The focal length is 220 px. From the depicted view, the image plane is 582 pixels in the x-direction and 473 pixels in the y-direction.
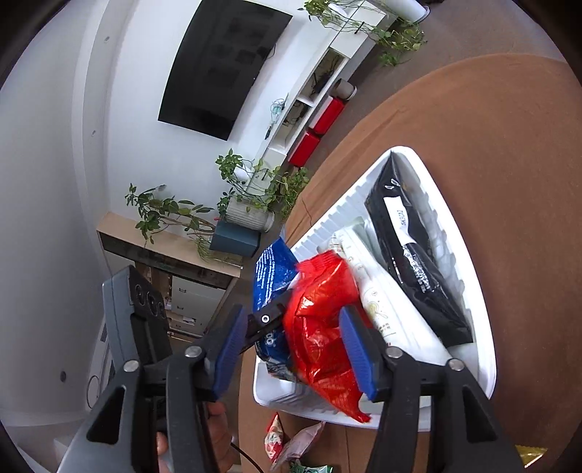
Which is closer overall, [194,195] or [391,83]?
[391,83]

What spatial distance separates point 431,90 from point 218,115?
2.028 metres

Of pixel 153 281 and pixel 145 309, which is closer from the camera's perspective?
pixel 145 309

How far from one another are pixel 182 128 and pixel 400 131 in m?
2.231

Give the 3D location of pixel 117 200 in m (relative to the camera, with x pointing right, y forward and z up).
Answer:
(-2.362, 2.275, 0.699)

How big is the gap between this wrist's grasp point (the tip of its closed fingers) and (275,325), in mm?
27

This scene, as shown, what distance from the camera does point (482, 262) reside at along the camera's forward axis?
0.099 meters

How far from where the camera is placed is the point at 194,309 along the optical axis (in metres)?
3.775

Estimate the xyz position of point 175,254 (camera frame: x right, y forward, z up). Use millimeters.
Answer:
(-1550, 2687, -28)

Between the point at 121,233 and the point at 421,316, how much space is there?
3.309 metres

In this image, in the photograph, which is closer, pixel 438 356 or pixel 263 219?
pixel 438 356

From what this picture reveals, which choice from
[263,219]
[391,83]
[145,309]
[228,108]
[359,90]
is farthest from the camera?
[263,219]

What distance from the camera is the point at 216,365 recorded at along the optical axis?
0.234 feet

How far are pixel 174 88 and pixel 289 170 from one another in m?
1.389

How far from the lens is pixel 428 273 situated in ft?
0.352

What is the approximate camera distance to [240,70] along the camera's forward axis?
1.374 meters

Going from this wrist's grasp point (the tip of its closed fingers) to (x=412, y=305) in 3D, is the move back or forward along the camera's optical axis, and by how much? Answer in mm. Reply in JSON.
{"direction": "back", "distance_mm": 21}

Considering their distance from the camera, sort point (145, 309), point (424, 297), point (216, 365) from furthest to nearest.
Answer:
point (145, 309), point (424, 297), point (216, 365)

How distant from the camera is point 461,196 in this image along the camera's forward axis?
12.2 centimetres

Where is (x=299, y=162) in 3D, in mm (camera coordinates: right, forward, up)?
(72, 1914, 817)

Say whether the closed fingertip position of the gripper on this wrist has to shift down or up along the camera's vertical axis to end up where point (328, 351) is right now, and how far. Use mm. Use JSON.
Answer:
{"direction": "down", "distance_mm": 22}

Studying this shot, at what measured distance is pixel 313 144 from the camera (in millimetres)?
1793

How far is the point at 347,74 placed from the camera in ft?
4.577

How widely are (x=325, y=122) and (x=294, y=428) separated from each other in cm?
194.2

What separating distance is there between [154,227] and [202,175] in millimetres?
787

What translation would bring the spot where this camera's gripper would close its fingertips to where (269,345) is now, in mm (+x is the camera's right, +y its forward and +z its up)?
(-17, 20, -31)

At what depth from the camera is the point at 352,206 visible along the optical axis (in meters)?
0.223
